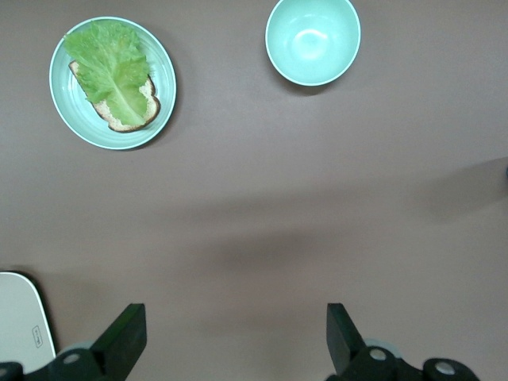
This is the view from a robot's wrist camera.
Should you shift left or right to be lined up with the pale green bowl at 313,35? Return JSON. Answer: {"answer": "right"}
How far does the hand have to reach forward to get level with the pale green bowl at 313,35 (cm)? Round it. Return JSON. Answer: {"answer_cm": 33}
